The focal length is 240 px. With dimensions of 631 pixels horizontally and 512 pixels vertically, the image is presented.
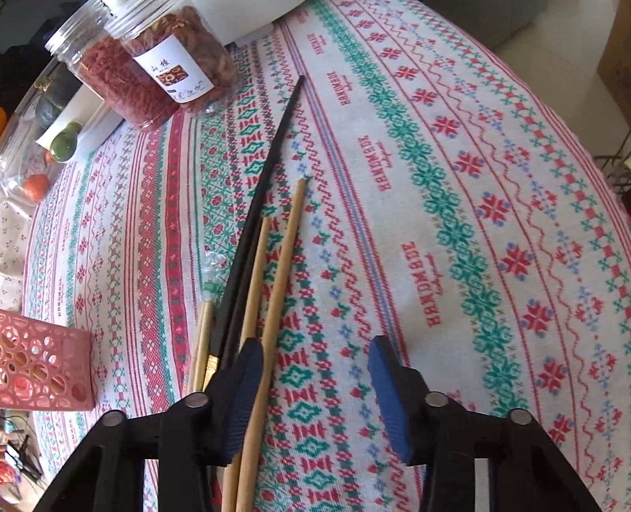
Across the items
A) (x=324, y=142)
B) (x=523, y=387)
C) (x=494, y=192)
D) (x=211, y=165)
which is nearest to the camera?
(x=523, y=387)

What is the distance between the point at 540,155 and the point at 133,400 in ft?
0.98

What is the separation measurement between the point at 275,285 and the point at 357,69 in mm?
163

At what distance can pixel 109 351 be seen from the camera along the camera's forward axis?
171 millimetres

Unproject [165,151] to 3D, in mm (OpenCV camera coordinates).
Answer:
(-129, -97, 209)

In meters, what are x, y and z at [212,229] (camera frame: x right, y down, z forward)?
(-0.064, -0.022, 0.170)

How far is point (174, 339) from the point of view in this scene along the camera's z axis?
6.16 inches

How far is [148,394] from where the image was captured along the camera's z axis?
151 mm

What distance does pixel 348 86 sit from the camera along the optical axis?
173mm

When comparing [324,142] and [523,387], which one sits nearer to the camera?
[523,387]

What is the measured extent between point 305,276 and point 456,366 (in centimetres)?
8.4

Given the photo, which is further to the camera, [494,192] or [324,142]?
[324,142]

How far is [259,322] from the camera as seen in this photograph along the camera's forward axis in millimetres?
144

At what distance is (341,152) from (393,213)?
5.0 centimetres

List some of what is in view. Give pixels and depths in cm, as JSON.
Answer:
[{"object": "black chopsticks", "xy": [268, 169], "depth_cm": 16.7}, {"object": "wooden chopstick", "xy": [284, 252], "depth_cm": 14.7}]

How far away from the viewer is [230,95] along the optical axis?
0.20 metres

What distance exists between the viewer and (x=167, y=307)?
164 millimetres

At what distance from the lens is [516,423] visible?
59mm
